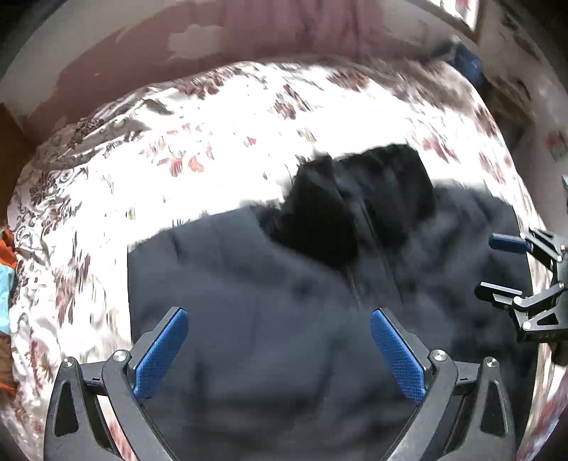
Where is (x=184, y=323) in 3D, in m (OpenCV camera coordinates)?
(-0.052, 0.043, 0.105)

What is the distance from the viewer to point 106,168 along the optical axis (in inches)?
10.93

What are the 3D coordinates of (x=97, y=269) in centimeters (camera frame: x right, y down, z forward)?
(-22.4, 2.9, 19.7)

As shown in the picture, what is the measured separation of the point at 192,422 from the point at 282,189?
0.963ft

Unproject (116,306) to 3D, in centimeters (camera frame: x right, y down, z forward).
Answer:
(-17.7, 6.6, 17.9)

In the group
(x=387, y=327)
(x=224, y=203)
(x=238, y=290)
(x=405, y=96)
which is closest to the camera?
(x=387, y=327)

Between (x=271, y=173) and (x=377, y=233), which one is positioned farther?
(x=271, y=173)

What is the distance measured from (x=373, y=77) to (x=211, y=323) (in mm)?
863

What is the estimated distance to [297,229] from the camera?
211 mm

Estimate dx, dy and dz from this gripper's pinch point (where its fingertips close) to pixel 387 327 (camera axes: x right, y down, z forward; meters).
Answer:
(0.051, 0.004, -0.040)

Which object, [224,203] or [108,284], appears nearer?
[108,284]

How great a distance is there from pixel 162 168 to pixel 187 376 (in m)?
0.271

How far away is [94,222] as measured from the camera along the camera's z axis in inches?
9.02

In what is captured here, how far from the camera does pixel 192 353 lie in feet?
0.493

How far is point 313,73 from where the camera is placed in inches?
20.40

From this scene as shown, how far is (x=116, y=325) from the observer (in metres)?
0.170

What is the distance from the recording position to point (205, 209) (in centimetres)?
25.4

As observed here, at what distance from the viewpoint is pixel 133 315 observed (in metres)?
0.159

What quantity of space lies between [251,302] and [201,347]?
2.26 inches

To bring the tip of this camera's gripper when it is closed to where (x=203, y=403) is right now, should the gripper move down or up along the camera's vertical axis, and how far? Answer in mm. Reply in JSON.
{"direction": "down", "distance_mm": 88}

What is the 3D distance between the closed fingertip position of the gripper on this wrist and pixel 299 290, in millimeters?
62

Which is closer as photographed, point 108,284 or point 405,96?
point 108,284

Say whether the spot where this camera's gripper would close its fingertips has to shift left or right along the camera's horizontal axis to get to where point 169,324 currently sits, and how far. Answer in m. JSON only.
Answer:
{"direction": "left", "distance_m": 0.053}

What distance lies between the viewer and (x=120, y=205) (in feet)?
0.793

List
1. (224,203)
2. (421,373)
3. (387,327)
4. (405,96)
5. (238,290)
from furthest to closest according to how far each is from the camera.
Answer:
(405,96)
(224,203)
(238,290)
(387,327)
(421,373)

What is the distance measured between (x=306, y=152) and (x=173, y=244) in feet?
0.851

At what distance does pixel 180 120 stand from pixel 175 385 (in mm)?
557
